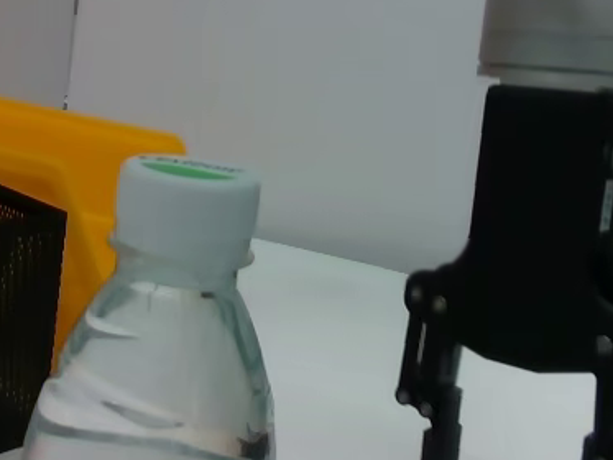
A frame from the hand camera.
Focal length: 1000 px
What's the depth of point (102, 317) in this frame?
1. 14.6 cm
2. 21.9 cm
2.
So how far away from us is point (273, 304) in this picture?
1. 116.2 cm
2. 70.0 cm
2.
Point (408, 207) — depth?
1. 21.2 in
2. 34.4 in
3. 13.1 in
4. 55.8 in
2.
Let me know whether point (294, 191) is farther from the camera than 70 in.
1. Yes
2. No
2.
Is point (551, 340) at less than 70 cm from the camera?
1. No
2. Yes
2.
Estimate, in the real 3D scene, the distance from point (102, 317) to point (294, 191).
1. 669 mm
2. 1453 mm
1.
